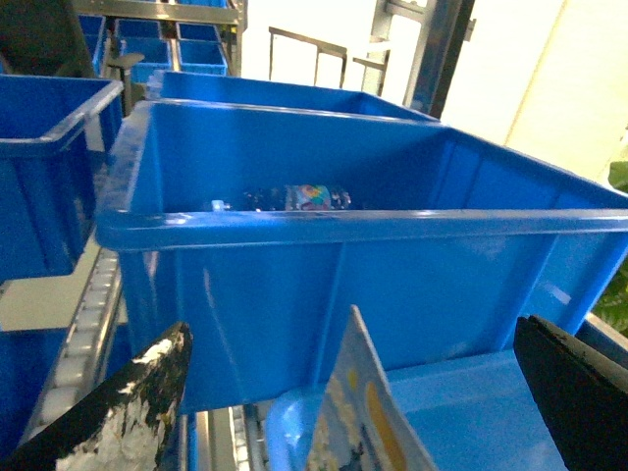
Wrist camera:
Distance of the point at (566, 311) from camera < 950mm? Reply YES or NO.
YES
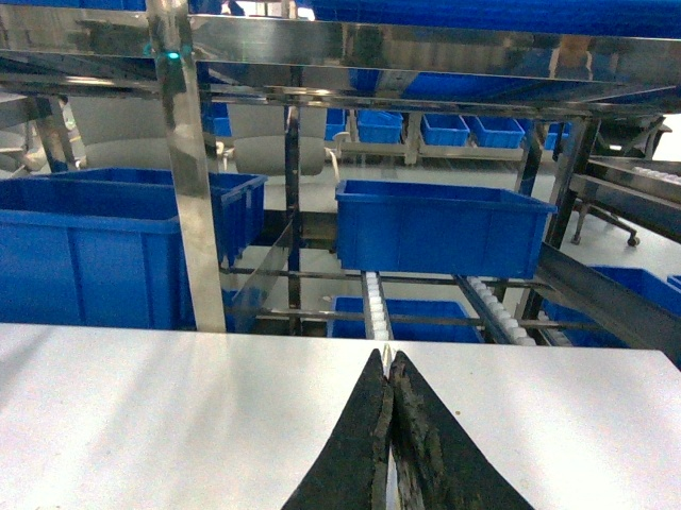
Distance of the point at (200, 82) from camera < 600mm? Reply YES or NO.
YES
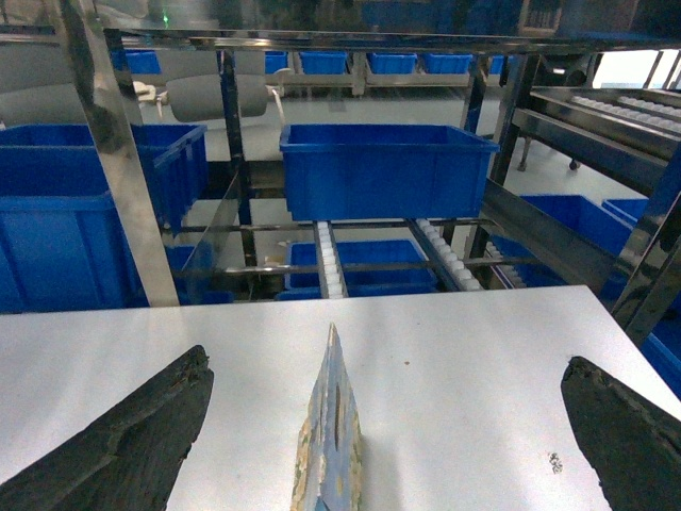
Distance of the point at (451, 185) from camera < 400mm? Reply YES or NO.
NO
